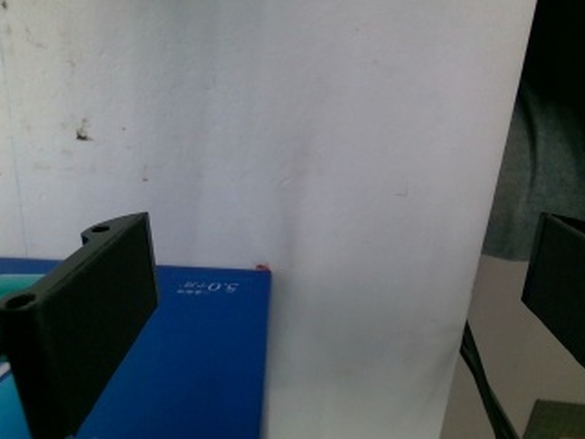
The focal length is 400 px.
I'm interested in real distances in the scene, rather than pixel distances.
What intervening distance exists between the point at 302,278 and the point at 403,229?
75mm

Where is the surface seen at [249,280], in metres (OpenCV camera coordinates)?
(-0.027, 0.038, 0.249)

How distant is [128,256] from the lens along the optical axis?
0.289 feet

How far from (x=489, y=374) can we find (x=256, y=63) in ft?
3.738

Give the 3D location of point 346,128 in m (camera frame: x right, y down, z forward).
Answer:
(0.033, -0.055, 0.241)

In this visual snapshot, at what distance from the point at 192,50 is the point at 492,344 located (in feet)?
3.599

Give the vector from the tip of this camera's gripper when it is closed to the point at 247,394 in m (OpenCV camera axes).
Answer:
(-0.030, 0.060, 0.039)

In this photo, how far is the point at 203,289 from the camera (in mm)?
233

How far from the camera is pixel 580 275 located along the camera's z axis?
0.080 metres

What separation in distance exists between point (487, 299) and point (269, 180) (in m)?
0.931

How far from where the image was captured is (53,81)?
23.0 centimetres

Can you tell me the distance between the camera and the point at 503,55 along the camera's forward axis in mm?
231

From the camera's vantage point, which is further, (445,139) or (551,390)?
(551,390)

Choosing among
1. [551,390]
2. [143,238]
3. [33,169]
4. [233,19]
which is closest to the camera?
[143,238]

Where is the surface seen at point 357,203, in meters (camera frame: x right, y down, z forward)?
(0.042, -0.010, 0.255)

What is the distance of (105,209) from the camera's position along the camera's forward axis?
25.2cm

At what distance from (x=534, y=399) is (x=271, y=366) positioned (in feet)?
3.803

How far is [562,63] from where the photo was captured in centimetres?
30.3

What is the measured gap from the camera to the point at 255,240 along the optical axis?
260mm

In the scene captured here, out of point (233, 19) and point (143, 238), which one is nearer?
point (143, 238)

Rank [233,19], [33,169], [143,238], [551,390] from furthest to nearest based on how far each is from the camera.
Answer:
1. [551,390]
2. [33,169]
3. [233,19]
4. [143,238]

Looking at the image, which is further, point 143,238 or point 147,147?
point 147,147

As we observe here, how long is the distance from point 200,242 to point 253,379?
0.391 ft

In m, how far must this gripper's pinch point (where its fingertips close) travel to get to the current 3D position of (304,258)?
0.153

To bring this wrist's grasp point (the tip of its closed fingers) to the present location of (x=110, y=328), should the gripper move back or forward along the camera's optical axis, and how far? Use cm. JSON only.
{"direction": "back", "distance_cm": 3.3}

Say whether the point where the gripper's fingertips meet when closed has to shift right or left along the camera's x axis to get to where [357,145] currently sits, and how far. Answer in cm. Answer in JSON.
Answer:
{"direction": "right", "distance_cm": 2.7}

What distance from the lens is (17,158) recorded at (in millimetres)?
242
